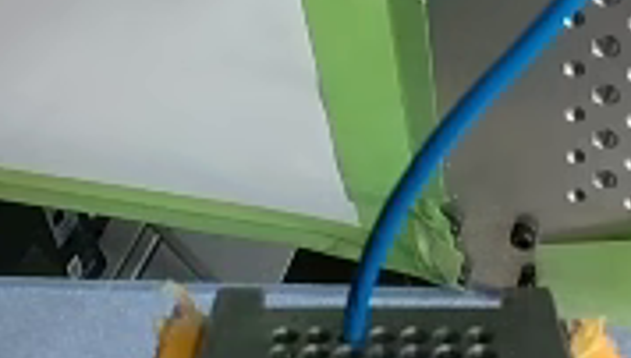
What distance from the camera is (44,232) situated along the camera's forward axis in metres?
0.977

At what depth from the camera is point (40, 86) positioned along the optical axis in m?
0.458

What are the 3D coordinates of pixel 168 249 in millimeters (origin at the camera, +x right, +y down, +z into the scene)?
(-154, 75, 1125)

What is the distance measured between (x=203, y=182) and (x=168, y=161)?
0.058ft

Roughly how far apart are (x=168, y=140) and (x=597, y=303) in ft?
0.615

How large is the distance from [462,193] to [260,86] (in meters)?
0.087

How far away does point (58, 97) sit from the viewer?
0.459 meters

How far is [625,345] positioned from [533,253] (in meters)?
0.070

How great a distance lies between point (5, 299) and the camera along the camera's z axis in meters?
0.493

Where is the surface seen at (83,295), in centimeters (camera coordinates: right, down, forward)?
(-10.4, 5.2, 48.1)

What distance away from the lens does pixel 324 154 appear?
16.62 inches

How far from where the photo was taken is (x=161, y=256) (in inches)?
44.50

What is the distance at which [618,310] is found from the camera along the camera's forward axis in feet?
1.332

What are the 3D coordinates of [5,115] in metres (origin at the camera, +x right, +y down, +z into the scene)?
(-0.137, -0.028, 0.482)

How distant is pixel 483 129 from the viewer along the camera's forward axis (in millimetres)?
378

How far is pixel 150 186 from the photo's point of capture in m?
0.483

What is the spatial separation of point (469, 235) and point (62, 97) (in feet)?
0.594

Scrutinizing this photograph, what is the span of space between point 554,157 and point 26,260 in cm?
68.0
